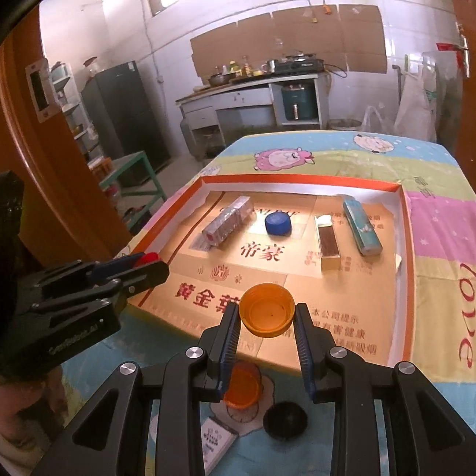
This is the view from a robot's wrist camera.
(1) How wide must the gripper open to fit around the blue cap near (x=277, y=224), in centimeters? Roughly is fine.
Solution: 3 centimeters.
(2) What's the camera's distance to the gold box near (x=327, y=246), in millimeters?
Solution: 204 millimeters.
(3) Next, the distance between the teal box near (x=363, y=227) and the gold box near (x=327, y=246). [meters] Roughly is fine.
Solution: 0.05 meters.
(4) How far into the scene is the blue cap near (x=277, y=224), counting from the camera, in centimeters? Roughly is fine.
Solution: 25 centimeters.
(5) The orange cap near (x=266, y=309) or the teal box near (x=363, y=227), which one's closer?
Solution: The orange cap.
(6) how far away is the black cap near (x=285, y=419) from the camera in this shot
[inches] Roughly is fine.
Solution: 5 inches.
